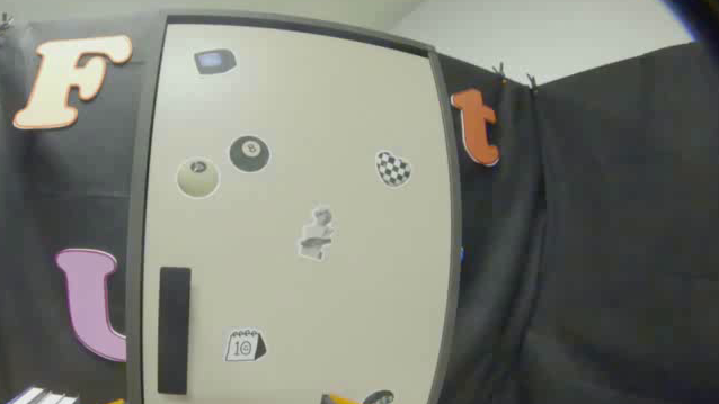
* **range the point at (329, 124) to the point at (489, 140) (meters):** 0.895
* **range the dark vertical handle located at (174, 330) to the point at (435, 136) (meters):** 0.402
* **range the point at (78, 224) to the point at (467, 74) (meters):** 1.264
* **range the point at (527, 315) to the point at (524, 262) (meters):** 0.208
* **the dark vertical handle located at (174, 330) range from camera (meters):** 0.299
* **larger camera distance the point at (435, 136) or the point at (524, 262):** point at (524, 262)
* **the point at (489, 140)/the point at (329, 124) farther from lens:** point at (489, 140)
